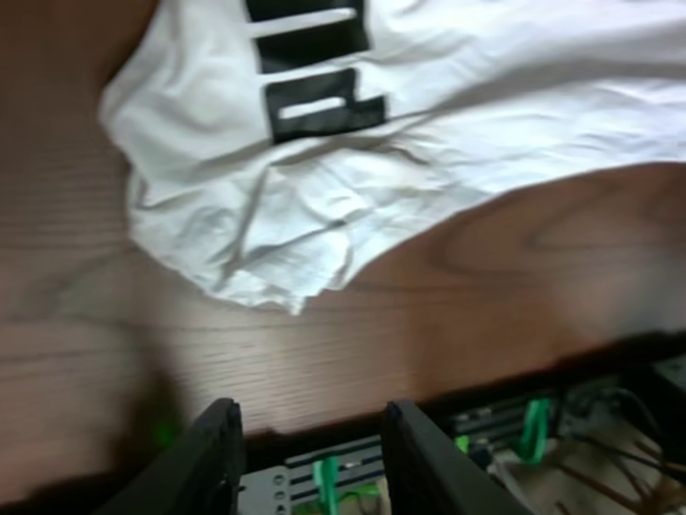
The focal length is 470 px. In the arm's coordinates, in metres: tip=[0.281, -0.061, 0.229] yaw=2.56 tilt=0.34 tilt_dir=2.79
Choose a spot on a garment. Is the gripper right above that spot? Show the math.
Garment: pixel (319, 122)
Where the gripper would land: (194, 181)
Offset right in the picture ≈ 0.085 m
Offset up in the picture ≈ 0.036 m
Picture right, in the arm's axes = (cos(yaw), sin(yaw)) = (cos(2.56), sin(2.56)) = (-0.836, 0.549)
Picture up, in the arm's axes = (-sin(yaw), cos(yaw)) = (-0.549, -0.836)
Move = offset right * picture right + offset up * picture up = 0.085 * (-0.836, 0.549) + 0.036 * (-0.549, -0.836) = (-0.091, 0.017) m
New position = tip + move = (0.281, -0.061) + (-0.091, 0.017) = (0.190, -0.044) m
Length of the move = sqrt((-0.091)^2 + 0.017^2) = 0.093 m
Lined up (within 0.02 m)? 0.093 >= 0.02, so no
